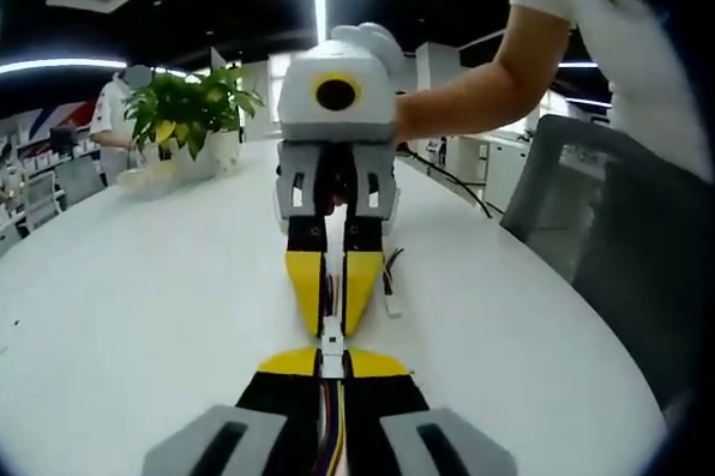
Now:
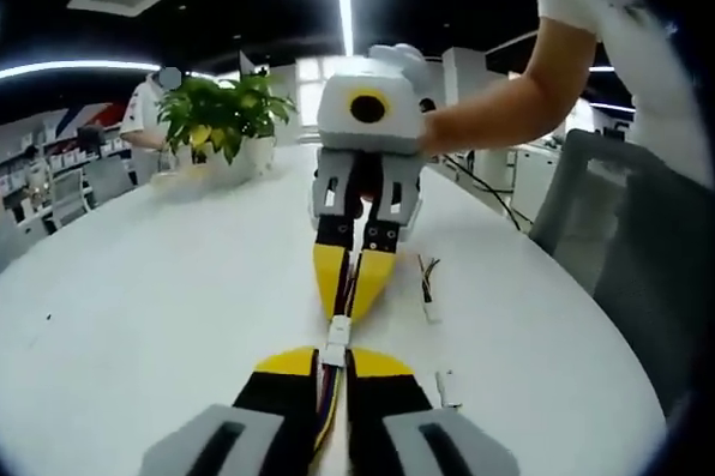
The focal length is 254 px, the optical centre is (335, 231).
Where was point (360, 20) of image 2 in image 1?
[334, 15]
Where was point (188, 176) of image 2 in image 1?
[155, 174]
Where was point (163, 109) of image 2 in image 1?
[129, 106]
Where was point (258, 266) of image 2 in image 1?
[217, 263]
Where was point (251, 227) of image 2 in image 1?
[213, 223]
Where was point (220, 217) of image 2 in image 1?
[183, 214]
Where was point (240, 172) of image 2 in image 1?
[205, 167]
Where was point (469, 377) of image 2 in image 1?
[443, 377]
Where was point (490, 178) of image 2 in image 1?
[461, 171]
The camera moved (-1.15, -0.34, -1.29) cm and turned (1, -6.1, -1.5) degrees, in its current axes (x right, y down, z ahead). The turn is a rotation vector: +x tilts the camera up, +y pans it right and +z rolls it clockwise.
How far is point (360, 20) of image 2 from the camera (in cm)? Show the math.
Same point in image 1: (334, 15)
Lens distortion: too large to triangulate
Depth ≈ 308.9 cm
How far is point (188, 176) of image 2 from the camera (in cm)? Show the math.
Same point in image 1: (155, 174)
Lens distortion: too large to triangulate
Depth ≈ 53.7 cm
